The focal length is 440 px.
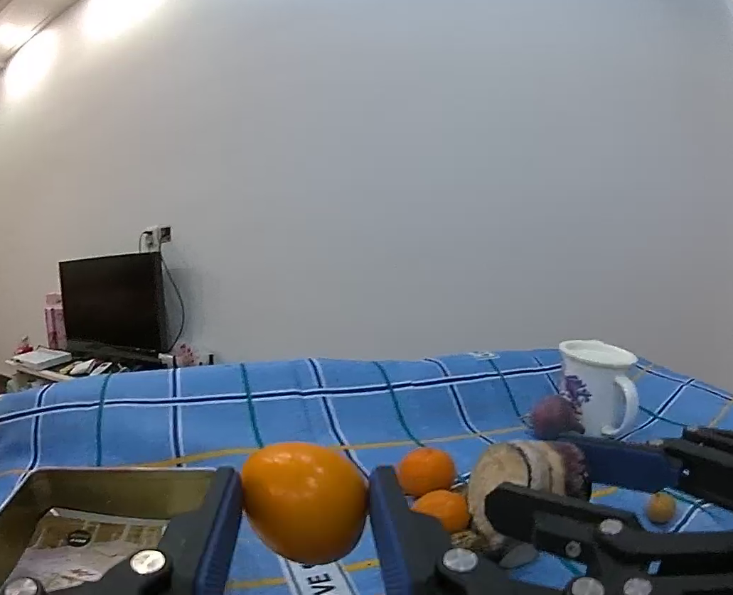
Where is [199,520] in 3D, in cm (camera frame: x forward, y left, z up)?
(8.0, 3.6, -4.8)

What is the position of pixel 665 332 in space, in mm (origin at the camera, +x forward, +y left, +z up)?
(1172, -978, -66)

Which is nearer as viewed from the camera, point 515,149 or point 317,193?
point 515,149

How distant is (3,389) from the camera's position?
2335mm

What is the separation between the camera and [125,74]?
1.795m

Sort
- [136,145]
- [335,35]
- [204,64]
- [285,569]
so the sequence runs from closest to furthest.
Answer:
[285,569], [335,35], [204,64], [136,145]

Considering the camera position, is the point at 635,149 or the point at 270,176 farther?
the point at 270,176

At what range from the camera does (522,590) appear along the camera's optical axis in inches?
2.66

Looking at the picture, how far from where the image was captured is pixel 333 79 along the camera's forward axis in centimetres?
147.2

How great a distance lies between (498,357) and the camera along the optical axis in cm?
55.1

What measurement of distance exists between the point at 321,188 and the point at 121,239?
1.077 metres

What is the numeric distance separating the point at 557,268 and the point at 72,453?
1.333m

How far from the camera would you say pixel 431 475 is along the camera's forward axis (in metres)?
0.314

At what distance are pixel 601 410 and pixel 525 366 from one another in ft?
0.463

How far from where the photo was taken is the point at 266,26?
1530mm

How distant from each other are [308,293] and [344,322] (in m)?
0.171

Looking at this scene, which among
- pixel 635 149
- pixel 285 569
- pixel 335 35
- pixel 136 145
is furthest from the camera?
pixel 136 145

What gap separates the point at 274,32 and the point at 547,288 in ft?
4.639

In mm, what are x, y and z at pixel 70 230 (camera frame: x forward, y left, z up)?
(2009, 1615, 445)

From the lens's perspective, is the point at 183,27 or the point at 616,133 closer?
the point at 616,133

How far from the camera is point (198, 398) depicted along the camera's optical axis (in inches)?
15.92

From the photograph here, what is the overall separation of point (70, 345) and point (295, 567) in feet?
7.324

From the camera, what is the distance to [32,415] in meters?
0.336
